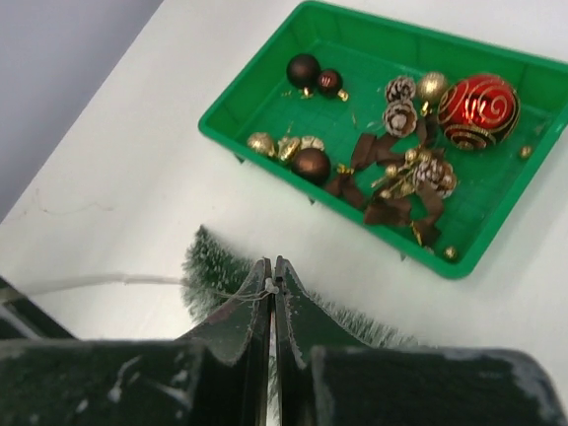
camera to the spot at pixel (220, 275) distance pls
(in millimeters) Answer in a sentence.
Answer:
Relative to the camera, the spot at pixel (220, 275) sits at a depth of 428 mm.
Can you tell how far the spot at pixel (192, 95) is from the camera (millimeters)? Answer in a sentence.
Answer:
The distance from the camera to the spot at pixel (192, 95) is 631 mm.
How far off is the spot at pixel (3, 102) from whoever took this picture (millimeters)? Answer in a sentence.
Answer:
Along the camera's viewing axis, the spot at pixel (3, 102) is 670 mm out.
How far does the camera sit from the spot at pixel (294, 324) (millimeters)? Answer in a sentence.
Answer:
The spot at pixel (294, 324) has a depth from the camera of 85 mm.
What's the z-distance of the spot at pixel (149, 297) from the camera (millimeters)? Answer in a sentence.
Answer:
Along the camera's viewing axis, the spot at pixel (149, 297) is 493 mm out.
